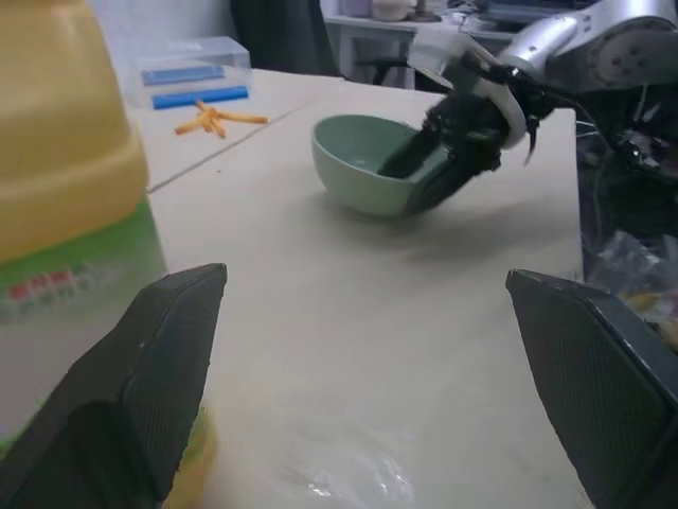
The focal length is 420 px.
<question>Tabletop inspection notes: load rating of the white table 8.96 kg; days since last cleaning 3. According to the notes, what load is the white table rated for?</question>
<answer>8.96 kg</answer>
<question>Which is the closer of the two, the bottle near column 63, row 159 or the surface at column 570, row 245?</question>
<answer>the bottle near column 63, row 159</answer>
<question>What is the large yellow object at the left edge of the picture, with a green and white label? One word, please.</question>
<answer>Bottle</answer>
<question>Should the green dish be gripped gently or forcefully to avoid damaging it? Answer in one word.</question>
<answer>Gently</answer>
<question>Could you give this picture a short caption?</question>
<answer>Robot arm gripping a green bowl</answer>
<question>Which sits further from the lens, the surface at column 48, row 405 or the surface at column 48, row 146?</question>
<answer>the surface at column 48, row 146</answer>
